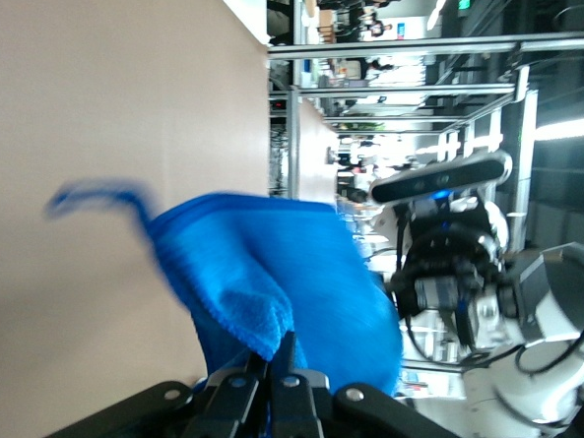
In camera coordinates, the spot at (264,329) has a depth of 14.0 centimetres.
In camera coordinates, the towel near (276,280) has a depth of 17.2 centimetres.
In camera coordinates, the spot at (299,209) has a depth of 18.5 centimetres.
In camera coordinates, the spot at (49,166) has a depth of 46.5 centimetres.
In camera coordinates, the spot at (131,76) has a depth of 61.6 centimetres.
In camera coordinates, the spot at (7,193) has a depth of 41.3 centimetres.
